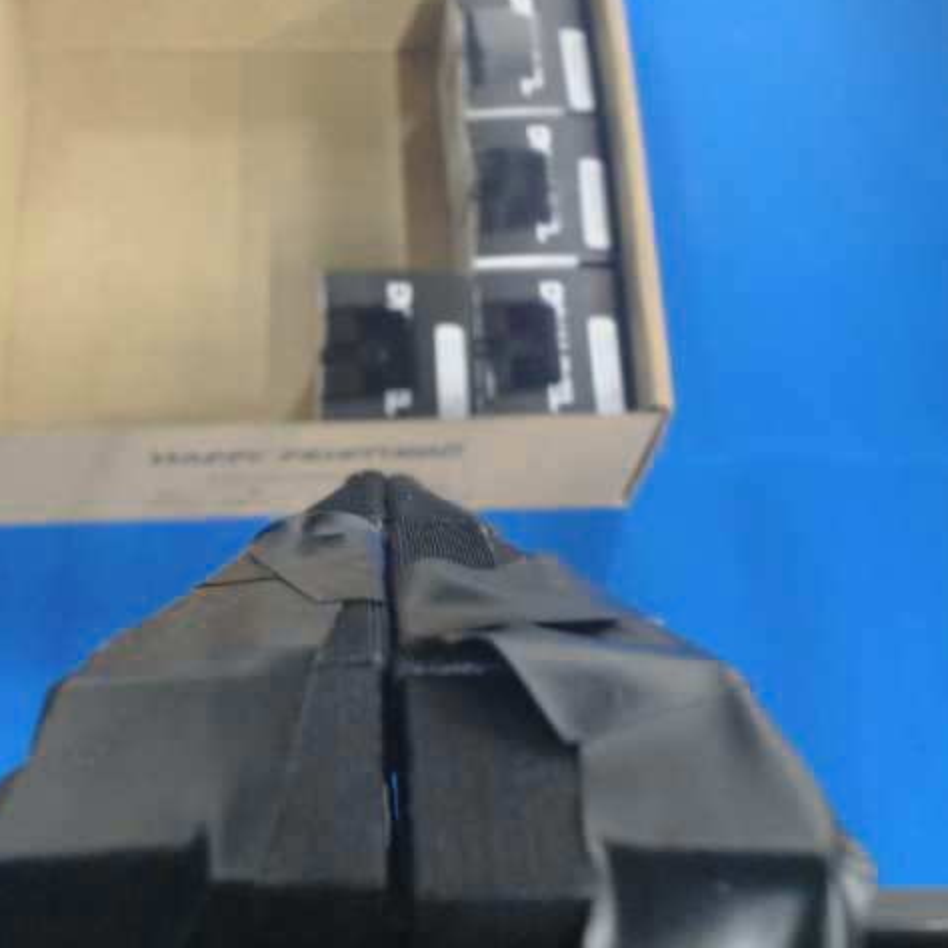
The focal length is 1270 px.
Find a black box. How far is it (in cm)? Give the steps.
Position in the image: (547, 329)
Endpoints: (475, 344), (621, 340)
Size in the image = √((621 − 475)² + (344 − 340)²) = 146 px
Physical size ≈ 4.6 cm
Distance from the camera = focal length × physical size ÷ size in the image = 1270 × 4.6 ÷ 146 = 40.0 cm
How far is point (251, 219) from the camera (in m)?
0.485
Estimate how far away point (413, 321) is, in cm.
41.2
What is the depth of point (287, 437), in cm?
38.0
